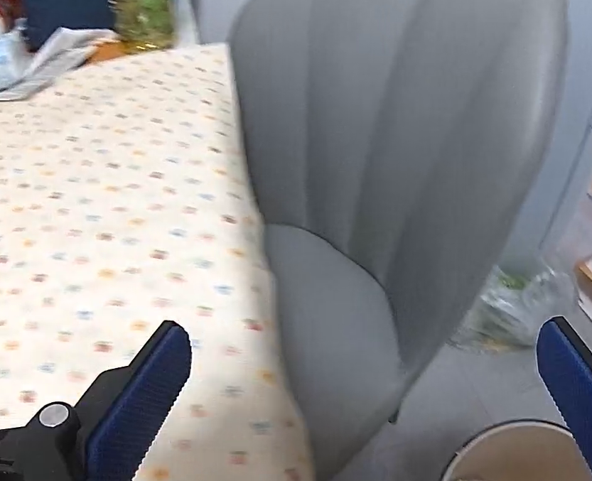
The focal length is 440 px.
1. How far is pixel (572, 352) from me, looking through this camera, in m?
approx. 0.086 m
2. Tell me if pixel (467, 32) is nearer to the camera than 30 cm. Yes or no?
no
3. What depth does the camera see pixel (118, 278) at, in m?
approx. 0.265 m
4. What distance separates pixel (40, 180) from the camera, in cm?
approx. 33.9 cm
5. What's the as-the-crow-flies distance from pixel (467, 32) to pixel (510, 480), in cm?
approx. 68.5 cm
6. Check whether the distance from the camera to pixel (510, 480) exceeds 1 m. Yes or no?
no
